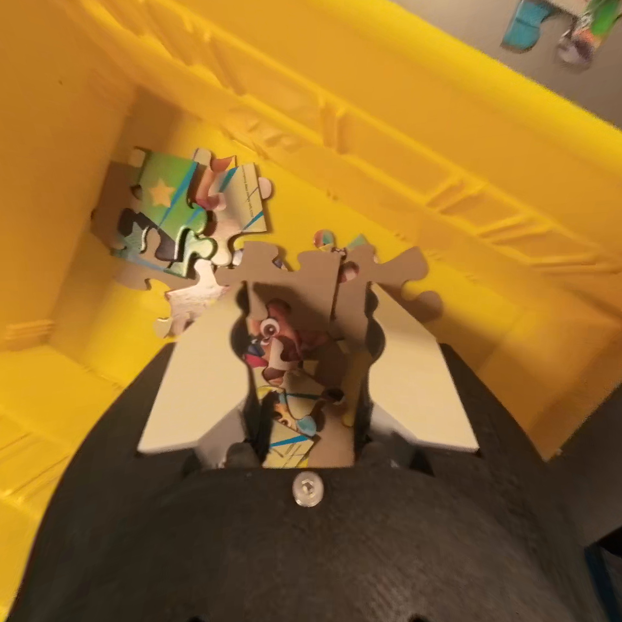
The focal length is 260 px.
extra camera distance the point at (263, 455) compared to the point at (518, 157) (inches) = 4.5
est. distance the yellow bin at (370, 111) to the point at (581, 243) (inches) = 2.8
distance camera to the yellow bin at (370, 111) (inches) = 2.8
the point at (556, 238) camera depth (inches) = 3.0
depth separation the point at (236, 319) to the point at (193, 166) (inches) = 1.9
foreground pick, the point at (249, 275) vs the point at (581, 243) = point at (581, 243)
the point at (263, 455) → the point at (236, 319) length (inches) = 4.7
